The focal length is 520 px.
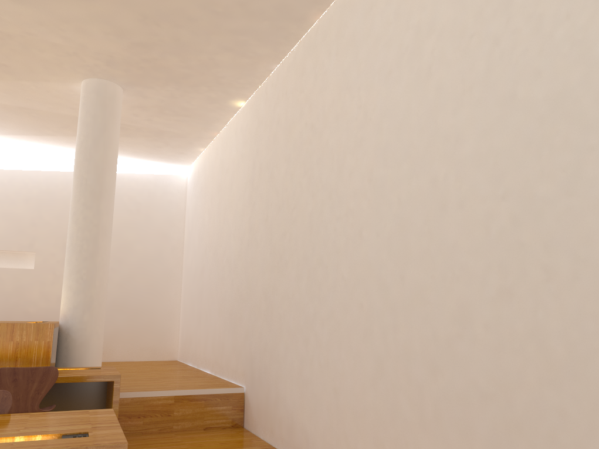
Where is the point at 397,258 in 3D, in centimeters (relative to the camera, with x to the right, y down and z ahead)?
(54, 19, 288)

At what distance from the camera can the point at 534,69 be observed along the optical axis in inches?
82.2

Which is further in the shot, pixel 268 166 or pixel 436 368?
pixel 268 166

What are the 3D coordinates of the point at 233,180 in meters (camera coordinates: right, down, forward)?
(-0.78, -0.52, 6.20)

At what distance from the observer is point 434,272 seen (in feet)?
8.42

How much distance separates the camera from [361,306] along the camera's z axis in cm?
319

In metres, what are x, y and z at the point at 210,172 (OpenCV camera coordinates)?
(-1.25, -0.74, 7.37)

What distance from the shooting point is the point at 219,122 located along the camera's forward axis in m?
6.68

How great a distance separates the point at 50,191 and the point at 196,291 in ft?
9.37

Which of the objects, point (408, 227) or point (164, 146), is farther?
point (164, 146)

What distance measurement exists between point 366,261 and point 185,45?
2.84m

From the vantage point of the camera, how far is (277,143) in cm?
487

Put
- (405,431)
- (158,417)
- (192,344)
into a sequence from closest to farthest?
(405,431) < (158,417) < (192,344)

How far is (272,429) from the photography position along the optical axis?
4387 mm

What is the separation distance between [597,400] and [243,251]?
420 cm

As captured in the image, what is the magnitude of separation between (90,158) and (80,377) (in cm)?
239

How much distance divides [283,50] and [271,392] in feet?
9.98

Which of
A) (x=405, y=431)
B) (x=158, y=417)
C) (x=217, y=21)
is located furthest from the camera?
(x=158, y=417)

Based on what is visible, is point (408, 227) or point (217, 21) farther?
point (217, 21)

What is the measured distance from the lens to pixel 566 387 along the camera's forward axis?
183cm

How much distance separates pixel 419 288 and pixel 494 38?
1238 millimetres

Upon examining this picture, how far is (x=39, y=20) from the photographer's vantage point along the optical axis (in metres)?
4.50

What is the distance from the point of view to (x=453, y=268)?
2442mm
